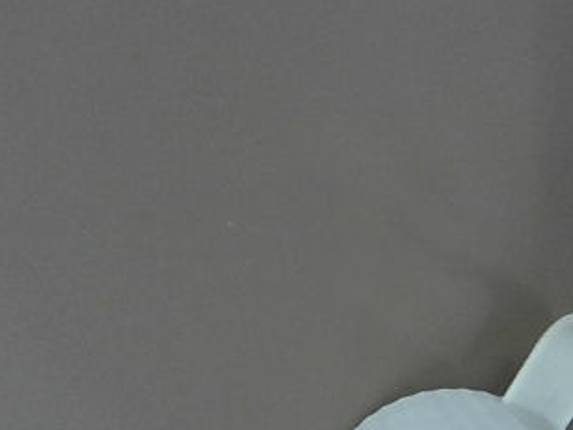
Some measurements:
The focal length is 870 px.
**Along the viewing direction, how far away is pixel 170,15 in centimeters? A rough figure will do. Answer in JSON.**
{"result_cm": 23}

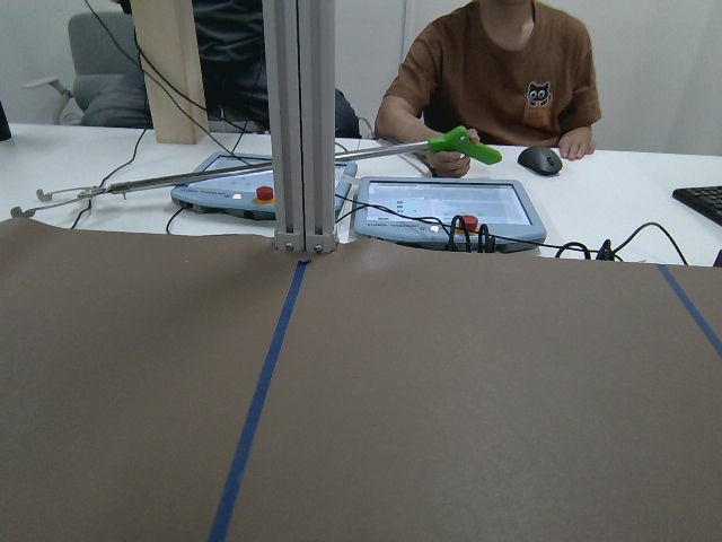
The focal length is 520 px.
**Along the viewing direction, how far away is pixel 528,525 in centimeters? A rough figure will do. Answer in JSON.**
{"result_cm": 32}

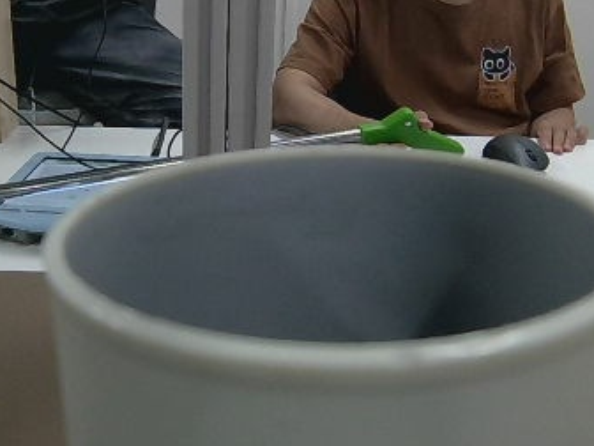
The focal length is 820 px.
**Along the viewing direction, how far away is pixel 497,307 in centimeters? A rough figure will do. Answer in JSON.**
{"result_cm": 15}

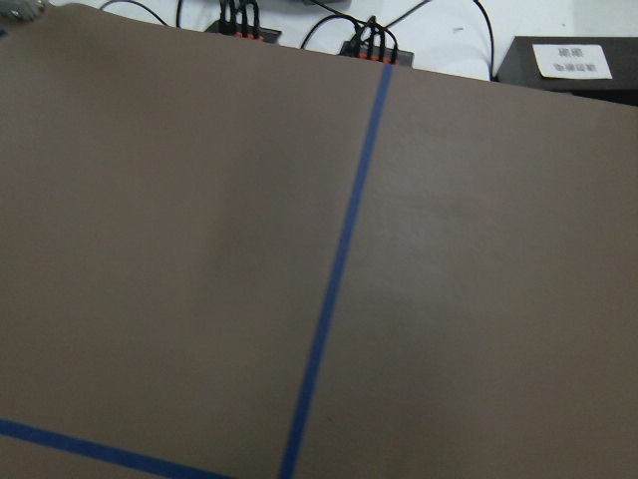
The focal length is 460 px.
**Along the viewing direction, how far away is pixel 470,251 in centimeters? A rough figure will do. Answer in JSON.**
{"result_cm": 39}

